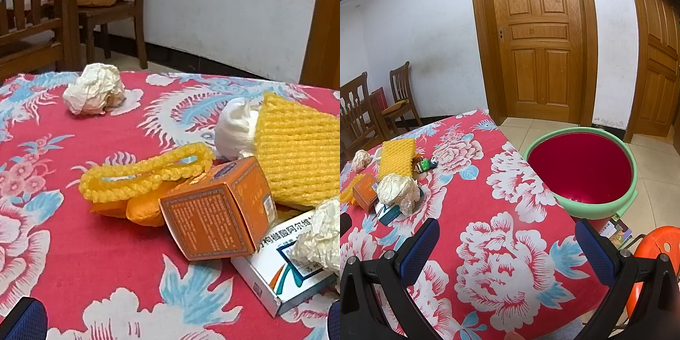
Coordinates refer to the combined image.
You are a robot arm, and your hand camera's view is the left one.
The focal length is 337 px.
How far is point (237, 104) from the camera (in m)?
0.248
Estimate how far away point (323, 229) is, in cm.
17.4
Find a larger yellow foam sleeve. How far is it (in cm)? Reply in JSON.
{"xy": [304, 150], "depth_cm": 23.2}
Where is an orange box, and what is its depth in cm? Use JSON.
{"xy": [217, 210], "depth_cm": 17.8}
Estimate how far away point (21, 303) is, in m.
0.099
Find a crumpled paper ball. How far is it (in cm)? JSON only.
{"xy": [93, 88], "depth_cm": 32.4}
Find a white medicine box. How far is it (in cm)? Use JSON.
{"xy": [288, 272], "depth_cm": 18.9}
